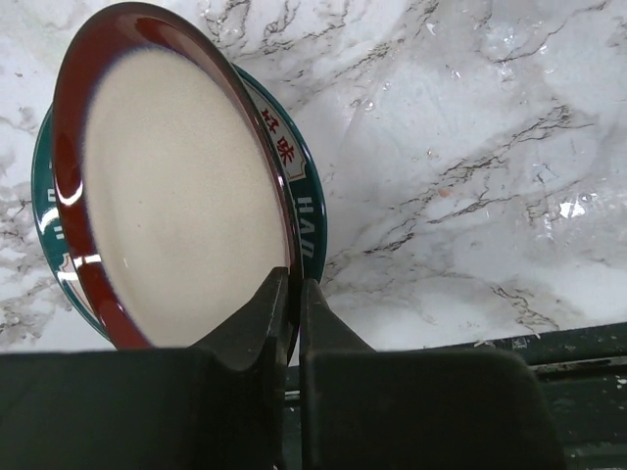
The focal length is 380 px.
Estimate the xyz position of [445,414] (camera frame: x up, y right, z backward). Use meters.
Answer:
(-0.015, 0.011, -0.033)

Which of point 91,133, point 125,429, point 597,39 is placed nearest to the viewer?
point 125,429

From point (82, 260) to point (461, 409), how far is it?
10.36 inches

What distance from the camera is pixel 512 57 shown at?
186 mm

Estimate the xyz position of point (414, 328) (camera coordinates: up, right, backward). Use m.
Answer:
(-0.054, 0.060, -0.231)

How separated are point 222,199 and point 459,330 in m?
0.153

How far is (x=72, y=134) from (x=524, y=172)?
25.2cm

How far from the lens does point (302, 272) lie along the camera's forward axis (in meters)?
0.141

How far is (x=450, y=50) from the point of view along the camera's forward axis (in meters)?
0.192

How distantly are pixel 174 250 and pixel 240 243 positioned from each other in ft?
0.164

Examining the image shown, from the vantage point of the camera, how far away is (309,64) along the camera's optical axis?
0.691 feet

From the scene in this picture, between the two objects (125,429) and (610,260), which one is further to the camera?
(610,260)

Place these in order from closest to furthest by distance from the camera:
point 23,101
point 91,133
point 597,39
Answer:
point 597,39 → point 91,133 → point 23,101

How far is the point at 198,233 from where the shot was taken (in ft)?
0.662

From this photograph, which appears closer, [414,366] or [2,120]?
[414,366]

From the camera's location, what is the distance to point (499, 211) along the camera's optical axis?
0.204 meters

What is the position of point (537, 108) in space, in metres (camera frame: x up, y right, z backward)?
(0.065, 0.110, -0.189)

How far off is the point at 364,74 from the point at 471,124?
6.2 centimetres

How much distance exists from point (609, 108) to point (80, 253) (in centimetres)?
30.4

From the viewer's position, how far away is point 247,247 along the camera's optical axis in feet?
0.609

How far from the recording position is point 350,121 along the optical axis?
0.697ft

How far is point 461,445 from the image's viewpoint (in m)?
0.033

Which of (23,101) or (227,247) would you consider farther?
(23,101)
